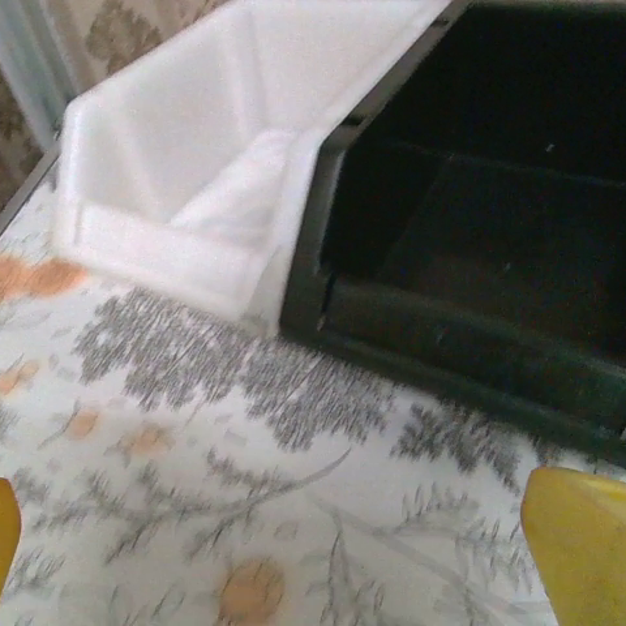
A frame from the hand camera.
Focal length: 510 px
Q1. need to line up on the white bin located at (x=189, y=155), how much each way
A1. left: 4.1 centimeters; up: 2.8 centimeters

Q2. find the forward offset of the white bin from the fingertips along the gripper's pointing direction
A2. 22.1 centimeters

